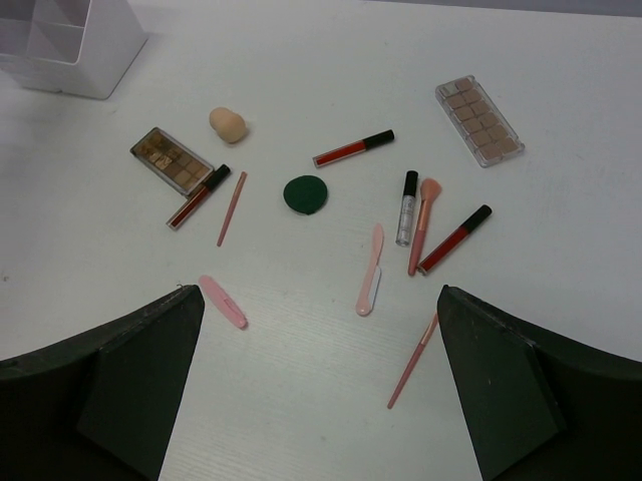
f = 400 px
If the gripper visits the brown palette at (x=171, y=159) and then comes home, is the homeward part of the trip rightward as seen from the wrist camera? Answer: yes
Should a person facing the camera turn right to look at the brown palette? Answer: yes
